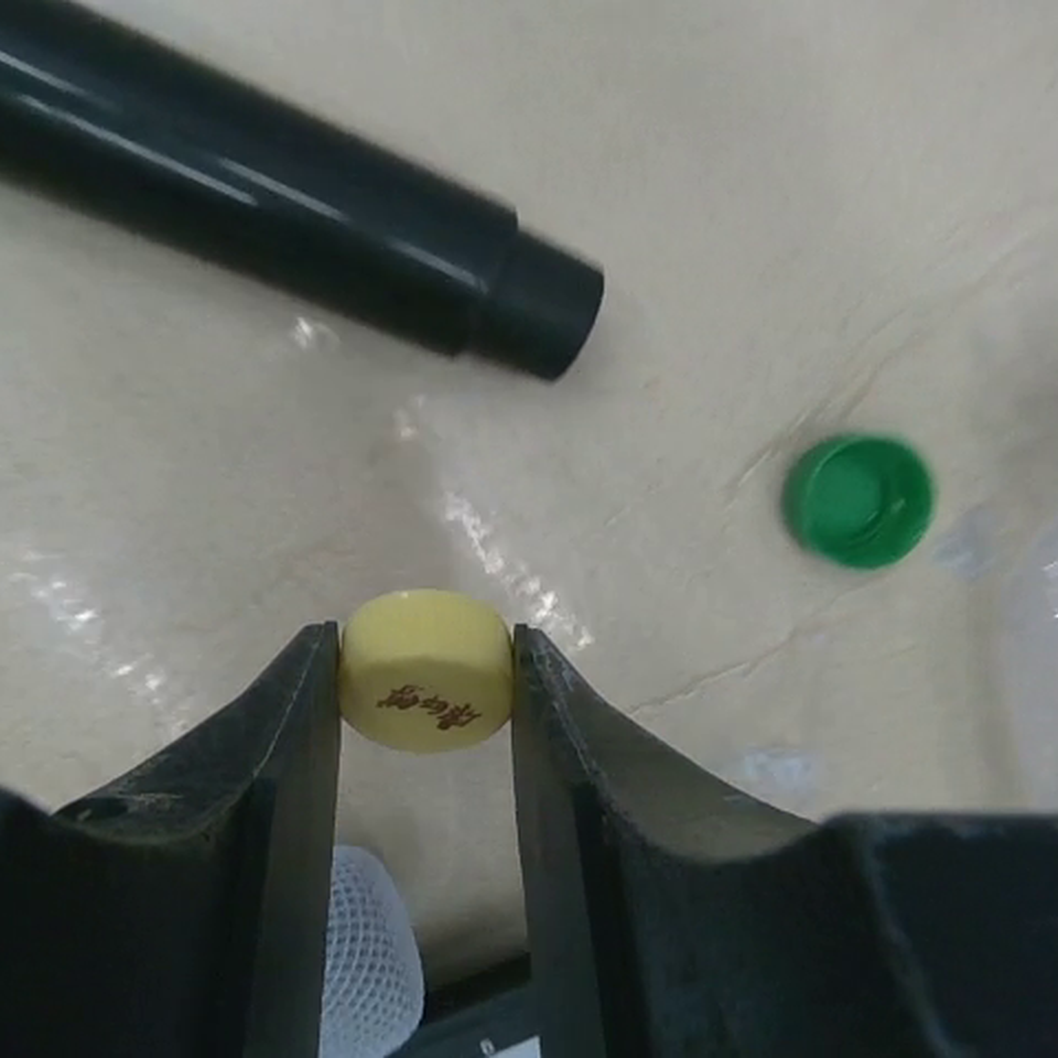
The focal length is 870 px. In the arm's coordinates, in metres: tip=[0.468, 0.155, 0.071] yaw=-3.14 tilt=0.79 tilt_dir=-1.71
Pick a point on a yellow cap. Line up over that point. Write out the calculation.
Yellow cap: pixel (426, 655)
Spot straight below the gripper: (428, 646)
Error right in the image ≈ -0.003 m
Error up in the image ≈ 0.003 m
Image right, in the arm's axes = (cos(yaw), sin(yaw)) = (cos(-3.14), sin(-3.14)) = (-1.000, -0.002)
Image up, in the arm's axes = (-sin(yaw), cos(yaw)) = (0.002, -1.000)
Move = error right × image right + error up × image up = -0.003 × (-1.000, -0.002) + 0.003 × (0.002, -1.000) = (0.003, -0.003) m
Goal = tip + move = (0.468, 0.155) + (0.003, -0.003) = (0.471, 0.152) m
Length of the move = √(0.003² + (-0.003)²) = 0.004 m
Lined up before the move (within 0.02 m)? 0.004 < 0.02, so yes
